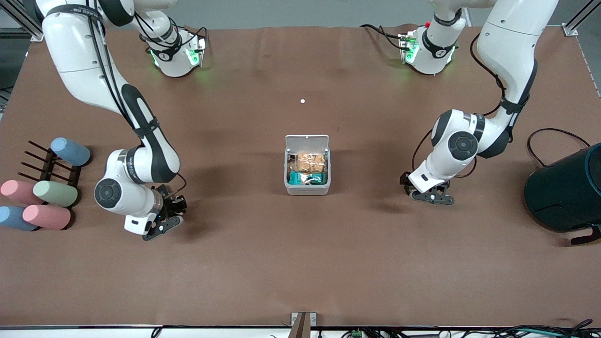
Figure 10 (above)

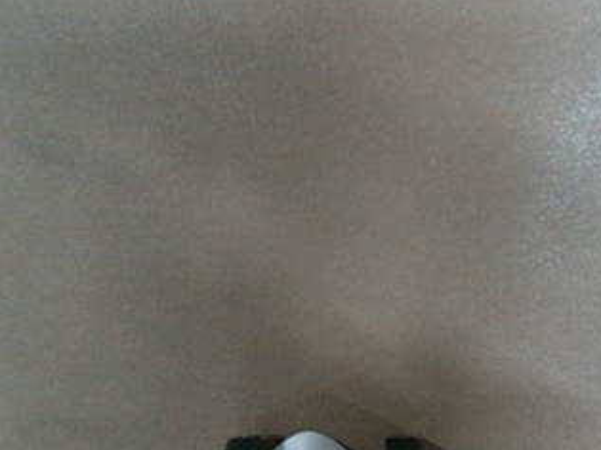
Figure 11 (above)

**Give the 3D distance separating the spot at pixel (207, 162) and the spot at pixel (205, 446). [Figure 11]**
0.061 meters

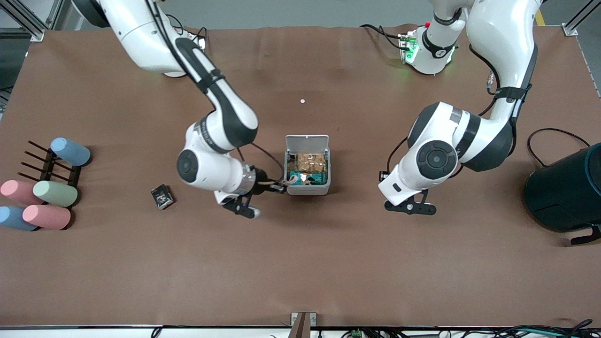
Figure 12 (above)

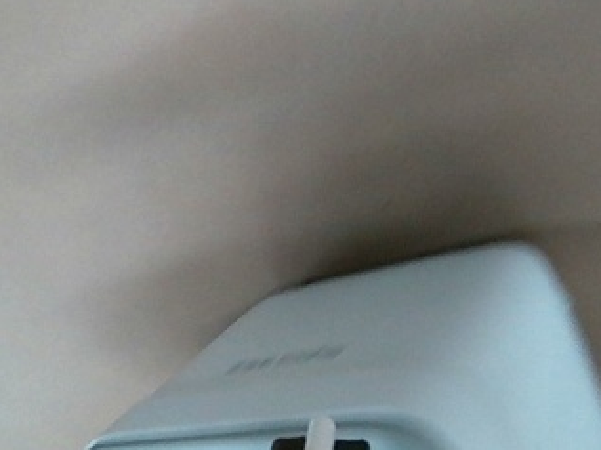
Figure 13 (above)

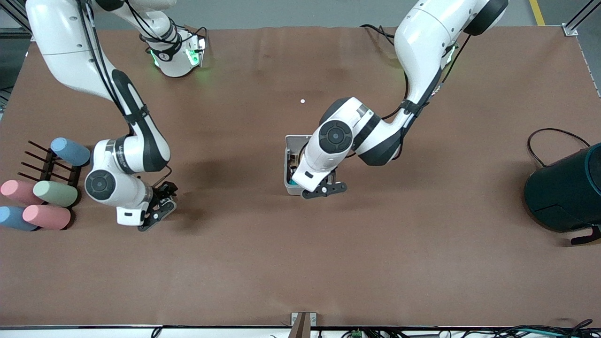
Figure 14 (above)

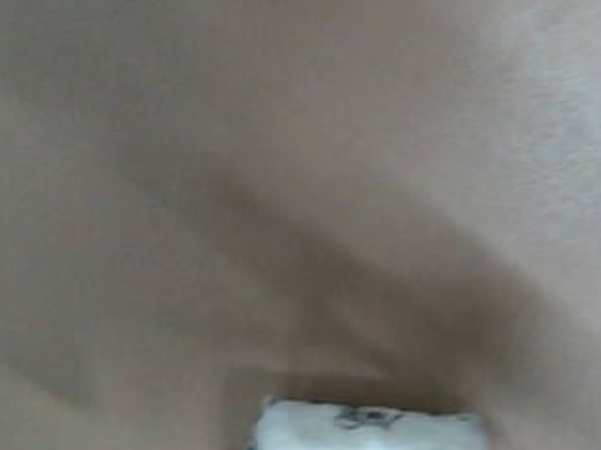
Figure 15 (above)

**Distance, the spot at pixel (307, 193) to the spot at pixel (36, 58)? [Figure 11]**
0.060 meters

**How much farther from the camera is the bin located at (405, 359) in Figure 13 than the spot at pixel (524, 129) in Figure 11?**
0.066 meters

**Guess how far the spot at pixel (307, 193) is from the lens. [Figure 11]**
0.145 meters

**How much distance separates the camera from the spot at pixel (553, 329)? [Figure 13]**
0.248 meters

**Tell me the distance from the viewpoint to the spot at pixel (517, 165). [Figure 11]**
0.136 meters

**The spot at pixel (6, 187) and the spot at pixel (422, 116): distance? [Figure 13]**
0.248 meters

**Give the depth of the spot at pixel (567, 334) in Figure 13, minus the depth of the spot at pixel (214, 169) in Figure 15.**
0.090 meters

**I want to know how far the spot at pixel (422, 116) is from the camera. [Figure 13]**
0.269 meters

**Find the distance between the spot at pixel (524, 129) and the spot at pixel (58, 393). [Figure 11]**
0.112 meters

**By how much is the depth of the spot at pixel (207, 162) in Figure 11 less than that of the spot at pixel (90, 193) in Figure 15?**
0.027 meters

